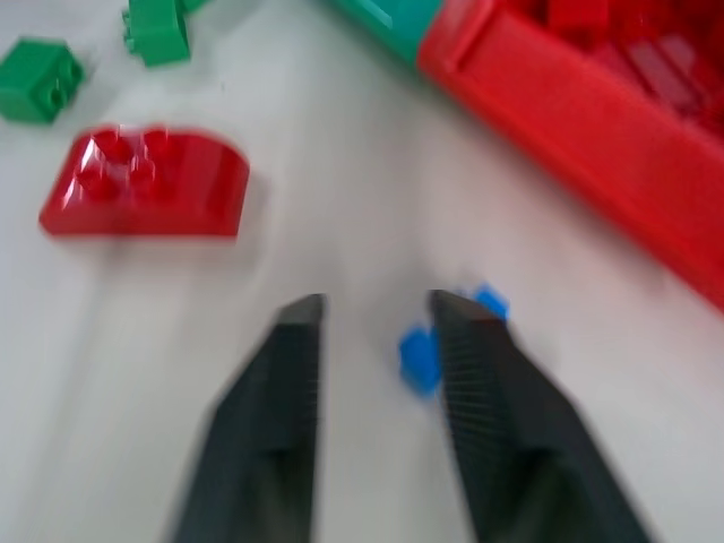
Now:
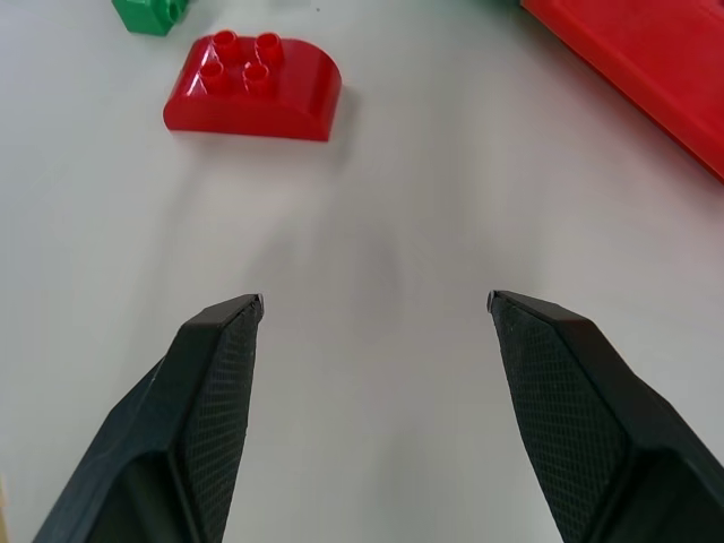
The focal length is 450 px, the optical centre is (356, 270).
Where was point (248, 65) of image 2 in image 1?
[134, 163]
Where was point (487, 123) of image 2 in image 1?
[410, 203]
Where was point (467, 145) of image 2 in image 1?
[391, 229]
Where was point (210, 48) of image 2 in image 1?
[92, 146]
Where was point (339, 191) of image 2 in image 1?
[254, 294]
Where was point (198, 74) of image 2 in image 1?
[75, 178]
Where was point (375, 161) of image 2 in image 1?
[291, 255]
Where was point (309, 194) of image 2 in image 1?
[219, 300]
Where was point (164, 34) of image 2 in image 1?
[49, 123]
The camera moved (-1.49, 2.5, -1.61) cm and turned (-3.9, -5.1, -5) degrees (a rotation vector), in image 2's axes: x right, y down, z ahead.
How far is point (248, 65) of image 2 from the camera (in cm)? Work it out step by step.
Match in image 1: (134, 163)
Lens distortion: small
Without the rotation = (134, 163) rotated by (3.9, 5.1, 5) degrees = (189, 118)
Disparity in x = 189 − 248 = -59 px
Pixels from centre = 189 − 356 = -167 px
Depth = (focal length × move right − pixels from centre × move ahead) / disparity = (450 × (-1.49) − (-167) × (-1.61)) / (-59) = (-670.5 − 268.87) / (-59) = -939.37 / (-59) = 15.9 cm
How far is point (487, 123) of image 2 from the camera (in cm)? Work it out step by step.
Match in image 1: (410, 203)
Lens distortion: small
Without the rotation = (410, 203) rotated by (3.9, 5.1, 5) degrees = (459, 177)
Disparity in y = 177 − 123 = 54 px
Pixels from centre = 177 − 270 = -93 px
Depth = (focal length × move down − pixels from centre × move ahead) / disparity = (450 × 2.5 − (-93) × (-1.61)) / 54 = (1125 − 149.73) / 54 = 975.27 / 54 = 18.1 cm
